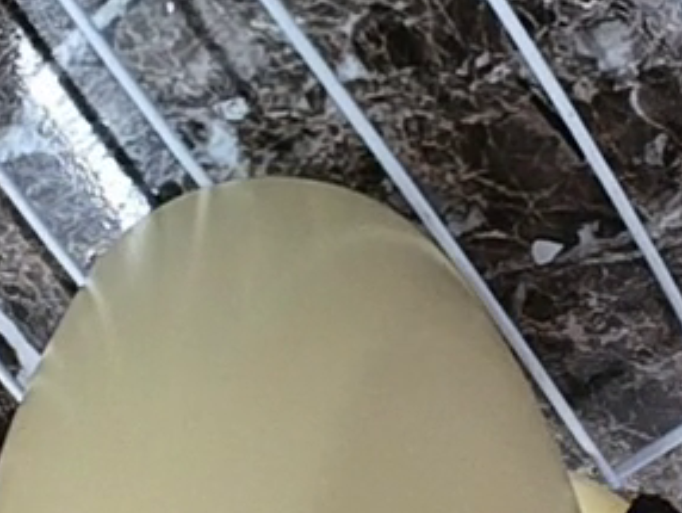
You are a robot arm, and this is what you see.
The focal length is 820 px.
How far is the surface at (x=442, y=480) from me, looking through this camera?
A: 16 centimeters B: 4 centimeters C: 8 centimeters
C: 8 centimeters
How far does the camera sit from the yellow mug at (x=275, y=444)?
A: 8 centimeters B: 14 centimeters
A: 8 centimeters
Is the surface at (x=132, y=340) more in the foreground than the surface at (x=423, y=96)?
A: No B: Yes
B: Yes
What's the range from the camera to the surface at (x=327, y=194)?
A: 8 centimeters B: 15 centimeters
B: 15 centimeters
